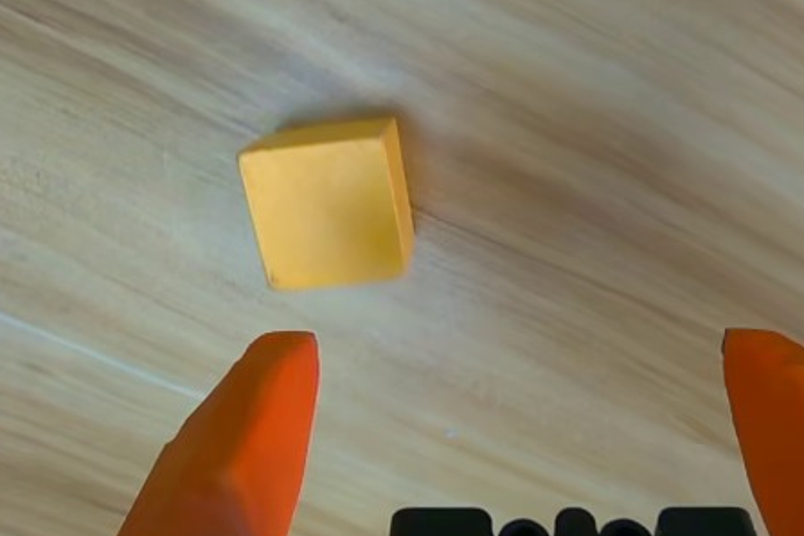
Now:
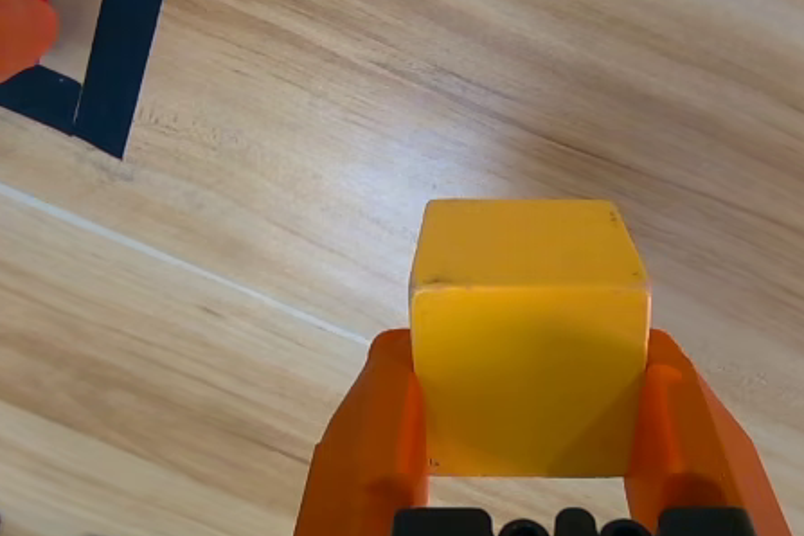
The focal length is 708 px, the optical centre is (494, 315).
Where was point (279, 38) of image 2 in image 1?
[116, 80]
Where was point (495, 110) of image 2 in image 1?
hidden
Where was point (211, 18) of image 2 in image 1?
[31, 50]
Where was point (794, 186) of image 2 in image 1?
[664, 272]
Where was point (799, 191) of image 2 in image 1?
[669, 277]
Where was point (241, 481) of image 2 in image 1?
out of view
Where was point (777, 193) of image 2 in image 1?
[648, 278]
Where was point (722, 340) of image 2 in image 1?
[587, 414]
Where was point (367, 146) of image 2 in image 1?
[219, 205]
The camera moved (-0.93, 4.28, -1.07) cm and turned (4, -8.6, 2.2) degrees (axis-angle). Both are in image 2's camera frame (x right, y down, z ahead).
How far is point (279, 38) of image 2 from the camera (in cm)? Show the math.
Match in image 1: (116, 80)
Lens distortion: small
Corrected for the turn = (116, 80) rotated by (-4, 8.6, -2.2) degrees = (242, 158)
Disparity in y = 158 - 38 = 120 px
Pixels from centre = 158 - 315 = -157 px
Depth = (focal length * move down - pixels from centre * move ahead) / disparity = (708 * 4.28 - (-157) * (-1.07)) / 120 = (3030.24 - 167.99) / 120 = 2862.25 / 120 = 23.9 cm
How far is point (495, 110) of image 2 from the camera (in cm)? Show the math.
Match in image 1: hidden, so can't triangulate
Depth by eye: about 24.0 cm
